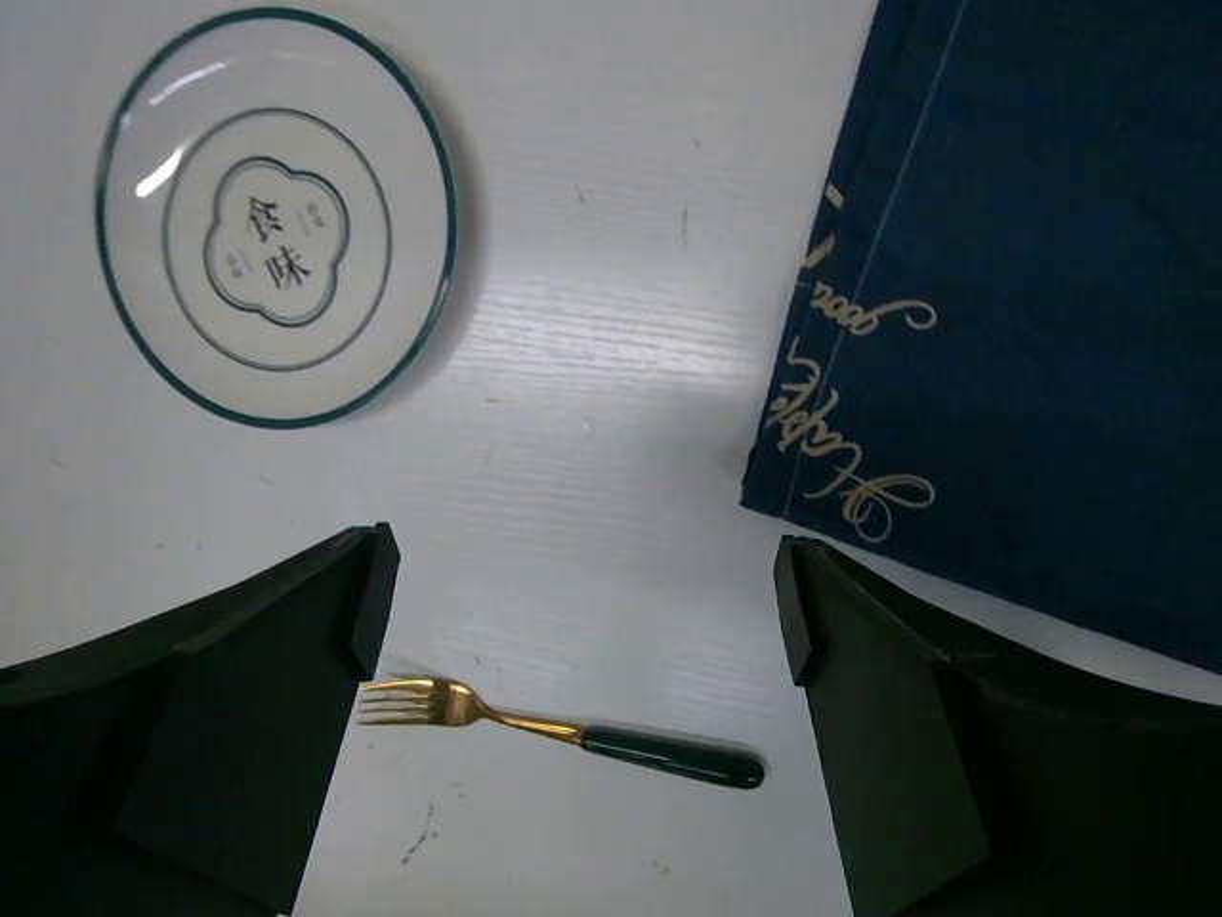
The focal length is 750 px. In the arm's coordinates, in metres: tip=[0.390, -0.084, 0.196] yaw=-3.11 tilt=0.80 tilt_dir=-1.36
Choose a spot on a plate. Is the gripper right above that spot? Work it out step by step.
Plate: at (273, 214)
Where the gripper would land: (673, 462)
Gap right in the picture ≈ -0.187 m
Gap up in the picture ≈ 0.112 m
Picture right, in the arm's axes = (cos(yaw), sin(yaw)) = (cos(-3.11), sin(-3.11)) = (-1.000, -0.032)
Picture up, in the arm's axes = (-sin(yaw), cos(yaw)) = (0.032, -1.000)
Move = gap right · picture right + gap up · picture up = -0.187 · (-1.000, -0.032) + 0.112 · (0.032, -1.000) = (0.191, -0.106) m
Target = tip + move = (0.390, -0.084) + (0.191, -0.106) = (0.581, -0.190) m
Length of the move = √(0.191² + (-0.106)²) = 0.218 m
Lined up (within 0.02 m)? 0.218 ≥ 0.02, so no
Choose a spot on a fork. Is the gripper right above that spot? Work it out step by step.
Fork: at (405, 702)
Where the gripper would land: (673, 462)
Gap right in the picture ≈ -0.132 m
Gap up in the picture ≈ -0.123 m
Picture right, in the arm's axes = (cos(yaw), sin(yaw)) = (cos(-3.11), sin(-3.11)) = (-1.000, -0.032)
Picture up, in the arm's axes = (-sin(yaw), cos(yaw)) = (0.032, -1.000)
Move = gap right · picture right + gap up · picture up = -0.132 · (-1.000, -0.032) + (-0.123) · (0.032, -1.000) = (0.128, 0.127) m
Target = tip + move = (0.390, -0.084) + (0.128, 0.127) = (0.518, 0.043) m
Length of the move = √(0.128² + 0.127²) = 0.180 m
Lined up (within 0.02 m)? 0.180 ≥ 0.02, so no
